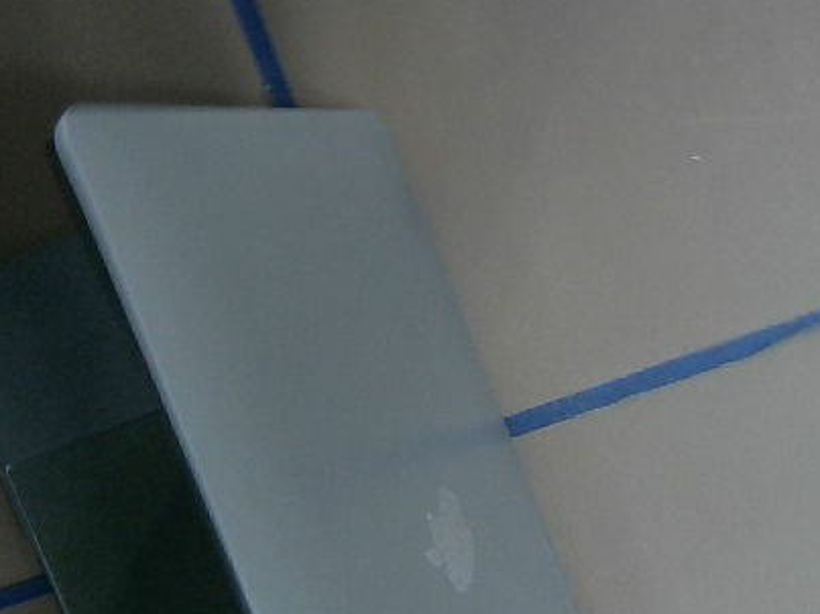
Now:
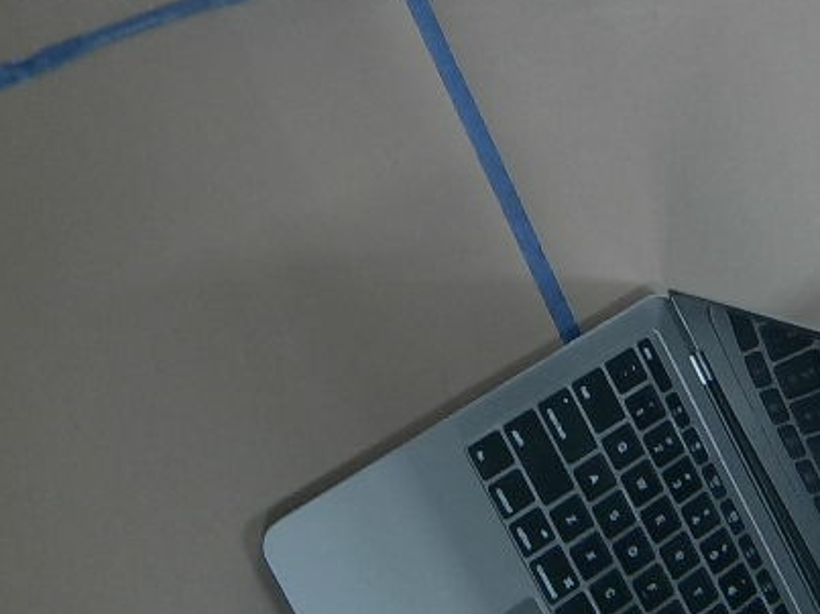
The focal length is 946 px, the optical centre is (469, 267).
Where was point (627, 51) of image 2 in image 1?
out of view
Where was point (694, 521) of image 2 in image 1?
out of view
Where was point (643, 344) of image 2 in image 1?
out of view
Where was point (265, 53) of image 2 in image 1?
out of view
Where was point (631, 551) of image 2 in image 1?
out of view
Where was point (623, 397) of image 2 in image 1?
out of view
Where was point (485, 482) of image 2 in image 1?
out of view
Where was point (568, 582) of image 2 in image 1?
out of view
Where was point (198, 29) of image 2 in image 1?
out of view
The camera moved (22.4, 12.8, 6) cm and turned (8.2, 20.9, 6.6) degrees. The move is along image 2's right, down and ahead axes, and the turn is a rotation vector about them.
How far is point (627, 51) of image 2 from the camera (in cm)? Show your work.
Same point in image 1: out of view, so can't triangulate
Depth by eye ≈ 45.2 cm
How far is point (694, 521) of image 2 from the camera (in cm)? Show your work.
Same point in image 1: out of view, so can't triangulate
Depth by eye ≈ 43.6 cm
